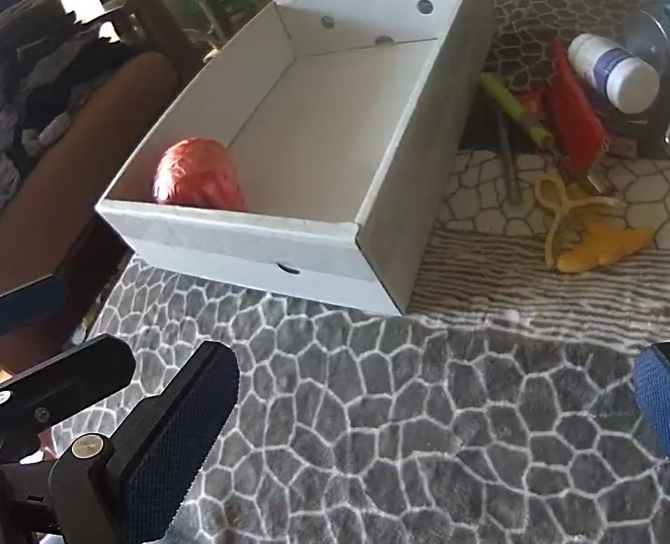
In terms of distance from the camera, by what margin does point (447, 515) exceed point (52, 386)?
=> 14.3 centimetres more distance.
Give me the range from the camera to point (404, 261).
=> 35.7 centimetres or so.
does point (577, 12) sit closer to the lens than point (272, 487) does
=> No
i need the depth for point (587, 511)
=> The camera is 23.1 centimetres from point (587, 511).
